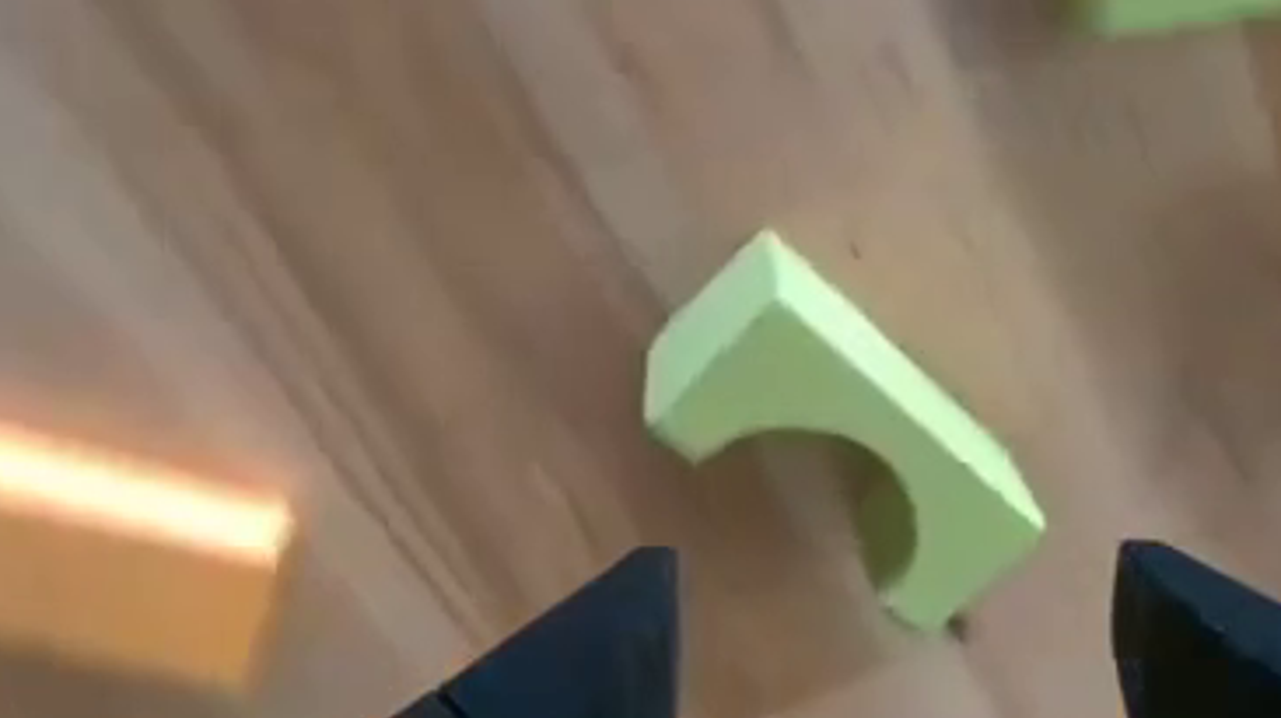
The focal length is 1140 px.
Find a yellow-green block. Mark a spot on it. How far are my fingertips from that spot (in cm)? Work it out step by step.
Where the fingertips would meet: pixel (910, 588), depth ≈ 10.9 cm
Yellow-green block: pixel (768, 359), depth ≈ 16.4 cm
Ahead = object depth − fingertip depth = 16.4 − 10.9 = 5.5 cm
Right of the fingertips ≈ -1.5 cm
Down from the fingertips ≈ -2.4 cm
Distance = √(ahead² + right² + down²) = √(5.5² + (-1.5)² + (-2.4)²) = 6.2 cm
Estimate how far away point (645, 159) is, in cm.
17.9
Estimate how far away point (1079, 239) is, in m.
0.193
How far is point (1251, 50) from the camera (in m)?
0.183
